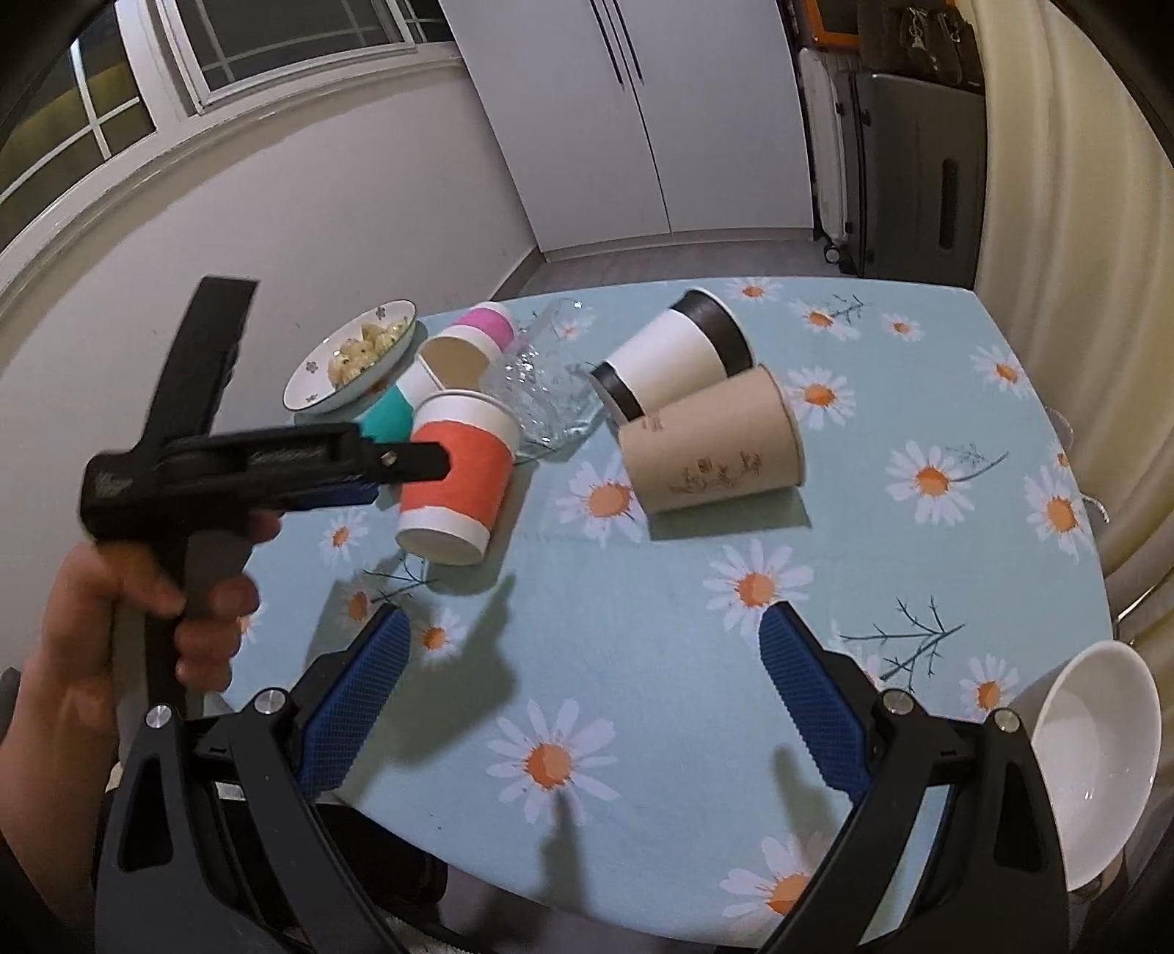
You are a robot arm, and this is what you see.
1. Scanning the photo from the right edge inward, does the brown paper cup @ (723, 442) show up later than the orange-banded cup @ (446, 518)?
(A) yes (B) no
B
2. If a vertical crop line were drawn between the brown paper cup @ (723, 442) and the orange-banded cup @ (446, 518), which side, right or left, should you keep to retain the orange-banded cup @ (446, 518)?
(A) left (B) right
A
